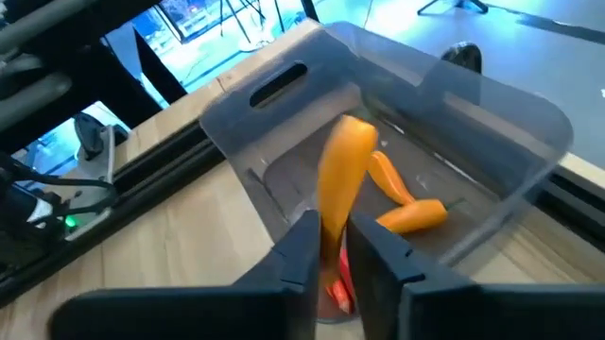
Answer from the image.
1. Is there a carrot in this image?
Yes.
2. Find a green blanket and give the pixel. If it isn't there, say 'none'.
none
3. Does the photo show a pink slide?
No.
